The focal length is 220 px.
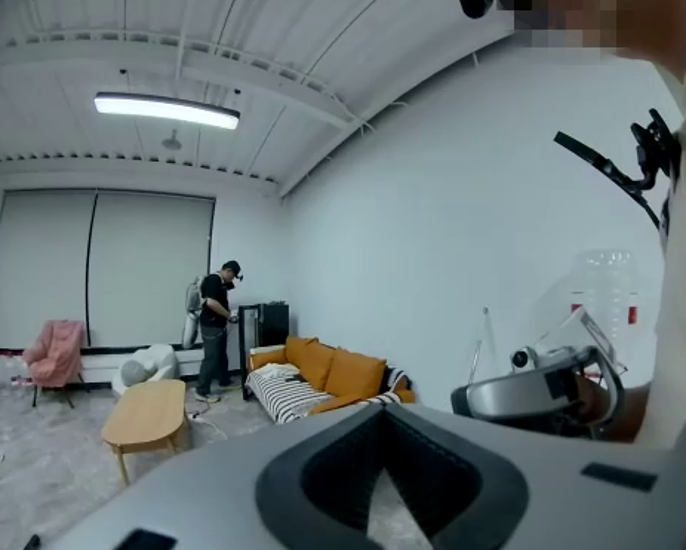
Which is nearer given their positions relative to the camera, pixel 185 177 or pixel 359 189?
pixel 359 189

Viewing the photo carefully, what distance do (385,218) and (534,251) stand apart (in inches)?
42.11

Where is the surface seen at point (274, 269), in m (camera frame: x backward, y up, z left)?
(-3.424, 0.098, 1.043)

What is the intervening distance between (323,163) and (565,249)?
2571 mm

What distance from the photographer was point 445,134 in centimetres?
127.3

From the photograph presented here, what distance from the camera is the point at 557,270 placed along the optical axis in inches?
28.63

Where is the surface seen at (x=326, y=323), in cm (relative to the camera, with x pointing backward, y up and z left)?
(-231.2, -50.9, 17.6)

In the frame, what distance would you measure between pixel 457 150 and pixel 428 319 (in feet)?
3.549

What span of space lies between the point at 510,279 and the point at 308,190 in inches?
102.14

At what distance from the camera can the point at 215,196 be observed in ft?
10.121

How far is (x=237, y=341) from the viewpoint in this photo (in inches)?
120.63

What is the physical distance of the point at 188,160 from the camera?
2.707 meters

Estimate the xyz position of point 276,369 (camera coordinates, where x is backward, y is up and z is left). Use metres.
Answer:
(-2.010, -0.888, 0.654)

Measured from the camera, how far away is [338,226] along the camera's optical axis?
2.241 m

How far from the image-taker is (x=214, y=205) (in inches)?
123.33

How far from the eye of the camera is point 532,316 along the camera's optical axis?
31.65 inches

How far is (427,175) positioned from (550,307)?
1095mm

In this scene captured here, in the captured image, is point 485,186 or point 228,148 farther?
point 228,148

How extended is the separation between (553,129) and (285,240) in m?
3.402

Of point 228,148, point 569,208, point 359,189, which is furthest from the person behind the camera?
point 228,148

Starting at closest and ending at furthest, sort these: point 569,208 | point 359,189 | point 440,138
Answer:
point 569,208
point 440,138
point 359,189

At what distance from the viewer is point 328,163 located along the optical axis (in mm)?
2534

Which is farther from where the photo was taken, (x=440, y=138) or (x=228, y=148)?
(x=228, y=148)
